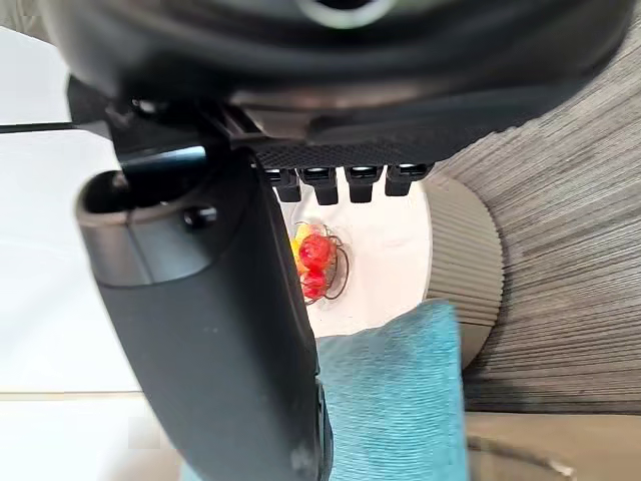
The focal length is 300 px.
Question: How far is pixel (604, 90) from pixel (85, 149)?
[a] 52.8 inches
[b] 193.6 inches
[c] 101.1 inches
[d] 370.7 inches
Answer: [a]

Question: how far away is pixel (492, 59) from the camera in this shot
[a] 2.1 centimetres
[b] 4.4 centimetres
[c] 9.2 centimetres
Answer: [b]

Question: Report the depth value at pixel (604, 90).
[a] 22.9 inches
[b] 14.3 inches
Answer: [a]

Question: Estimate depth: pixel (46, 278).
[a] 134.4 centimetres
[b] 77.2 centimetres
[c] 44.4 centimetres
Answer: [b]

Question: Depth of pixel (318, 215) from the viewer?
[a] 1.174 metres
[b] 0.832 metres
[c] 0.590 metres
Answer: [b]

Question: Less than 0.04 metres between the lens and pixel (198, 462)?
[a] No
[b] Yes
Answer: [a]

